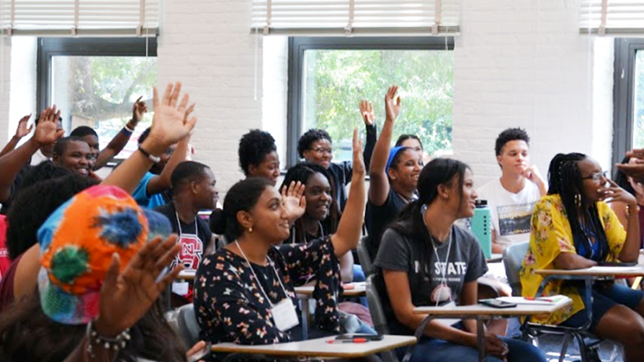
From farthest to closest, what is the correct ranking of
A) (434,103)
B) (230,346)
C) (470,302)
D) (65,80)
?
(65,80) → (434,103) → (470,302) → (230,346)

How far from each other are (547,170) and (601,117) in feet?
1.49

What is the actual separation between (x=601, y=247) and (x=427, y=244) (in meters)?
1.13

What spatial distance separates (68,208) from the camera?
155 centimetres

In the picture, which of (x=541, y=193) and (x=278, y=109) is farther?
(x=278, y=109)

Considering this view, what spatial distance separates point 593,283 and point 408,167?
3.85 feet

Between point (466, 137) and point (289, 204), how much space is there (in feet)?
10.4

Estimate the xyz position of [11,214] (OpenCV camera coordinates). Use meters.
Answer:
(-0.73, 0.08, 2.72)

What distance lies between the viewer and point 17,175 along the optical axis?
5.78 m

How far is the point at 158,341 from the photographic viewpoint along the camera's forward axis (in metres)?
1.93

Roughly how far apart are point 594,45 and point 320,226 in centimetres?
230

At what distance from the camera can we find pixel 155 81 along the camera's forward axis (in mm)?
8028

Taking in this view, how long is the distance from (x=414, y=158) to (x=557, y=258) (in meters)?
1.19

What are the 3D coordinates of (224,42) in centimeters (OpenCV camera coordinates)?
(-65, -93, 766)

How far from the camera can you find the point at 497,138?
21.5ft

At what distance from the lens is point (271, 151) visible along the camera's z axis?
5.79 metres

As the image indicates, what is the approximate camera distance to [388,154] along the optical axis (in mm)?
5509

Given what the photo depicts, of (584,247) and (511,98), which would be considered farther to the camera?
(511,98)

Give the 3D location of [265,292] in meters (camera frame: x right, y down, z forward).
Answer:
(-0.17, 0.34, 3.47)

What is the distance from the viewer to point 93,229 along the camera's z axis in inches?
59.6

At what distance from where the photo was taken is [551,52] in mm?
6584

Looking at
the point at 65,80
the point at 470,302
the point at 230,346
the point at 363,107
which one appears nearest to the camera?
the point at 230,346

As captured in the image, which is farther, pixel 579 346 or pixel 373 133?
pixel 373 133
